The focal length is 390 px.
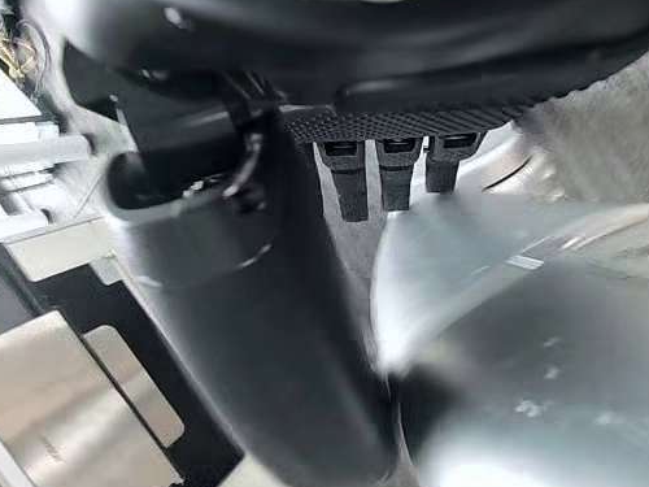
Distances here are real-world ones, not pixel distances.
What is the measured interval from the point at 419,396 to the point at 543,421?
1.20 inches

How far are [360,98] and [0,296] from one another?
67.3 cm

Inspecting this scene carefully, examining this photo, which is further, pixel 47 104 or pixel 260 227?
pixel 47 104

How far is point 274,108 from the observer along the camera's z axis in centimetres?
6.6

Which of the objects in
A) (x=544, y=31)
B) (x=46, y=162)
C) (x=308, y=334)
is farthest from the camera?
(x=46, y=162)

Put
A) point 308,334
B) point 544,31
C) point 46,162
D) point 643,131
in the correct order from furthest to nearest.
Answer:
point 46,162
point 643,131
point 308,334
point 544,31

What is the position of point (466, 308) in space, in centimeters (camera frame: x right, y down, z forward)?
(3.9, 1.8, 10.5)

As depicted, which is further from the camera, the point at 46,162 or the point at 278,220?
the point at 46,162

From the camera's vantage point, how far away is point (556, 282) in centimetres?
10.3

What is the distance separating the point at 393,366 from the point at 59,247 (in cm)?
98.0

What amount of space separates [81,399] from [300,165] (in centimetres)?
60.8

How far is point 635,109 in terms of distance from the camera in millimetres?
486

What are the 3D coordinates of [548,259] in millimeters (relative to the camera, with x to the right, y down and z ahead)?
(67, 5, 113)

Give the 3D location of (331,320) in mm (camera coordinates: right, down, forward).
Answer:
(1, 16, 82)

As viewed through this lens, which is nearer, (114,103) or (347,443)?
(114,103)

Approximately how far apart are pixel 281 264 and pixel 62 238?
1.01 meters

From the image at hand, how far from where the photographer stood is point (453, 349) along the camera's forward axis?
0.10m

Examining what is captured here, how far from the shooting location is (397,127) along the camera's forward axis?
3.39 inches

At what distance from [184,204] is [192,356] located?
0.03 metres

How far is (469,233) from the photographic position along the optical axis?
13.7cm

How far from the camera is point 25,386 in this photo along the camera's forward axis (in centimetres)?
51.5

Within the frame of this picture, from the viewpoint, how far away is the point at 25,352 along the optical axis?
1.753 ft

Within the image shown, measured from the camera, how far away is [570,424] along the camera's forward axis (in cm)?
7.0
